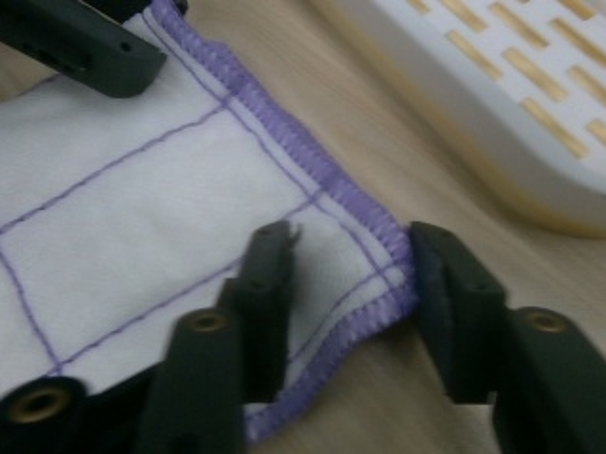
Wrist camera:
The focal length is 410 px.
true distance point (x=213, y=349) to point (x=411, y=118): 99 mm
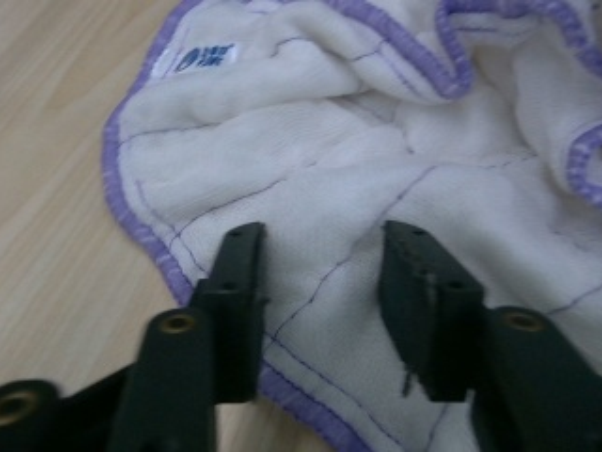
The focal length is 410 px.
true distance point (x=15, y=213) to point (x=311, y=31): 111 mm
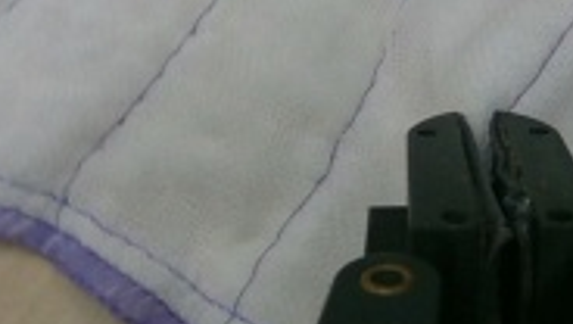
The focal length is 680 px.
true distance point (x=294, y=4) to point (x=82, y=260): 62 mm
